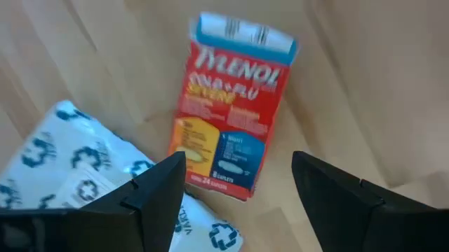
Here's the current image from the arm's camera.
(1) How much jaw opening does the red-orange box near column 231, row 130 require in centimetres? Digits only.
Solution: 7.6
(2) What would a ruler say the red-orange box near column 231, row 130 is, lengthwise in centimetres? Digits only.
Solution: 13.7
